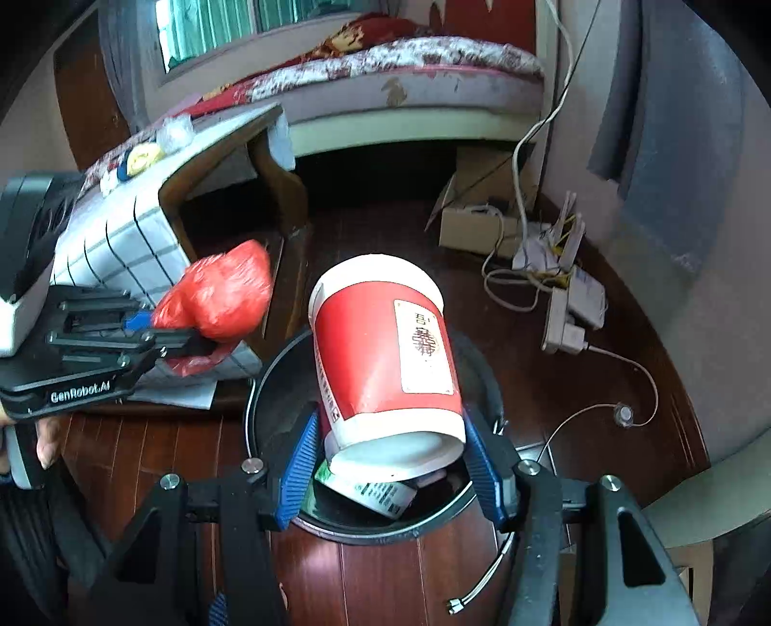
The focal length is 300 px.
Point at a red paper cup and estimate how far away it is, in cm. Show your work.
Position in the image: (386, 347)
Endpoints: (319, 385), (456, 372)
Size in the image = √((456 − 319)² + (385 − 372)²) = 138 px
Actual size ≈ 5.2 cm
Distance = focal length × actual size / size in the image = 300 × 5.2 / 138 = 11.3 cm
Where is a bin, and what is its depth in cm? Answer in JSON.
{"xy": [270, 385], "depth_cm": 29.0}
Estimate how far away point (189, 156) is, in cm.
21.4
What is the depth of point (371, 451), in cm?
9.7
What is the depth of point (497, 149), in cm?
73.1
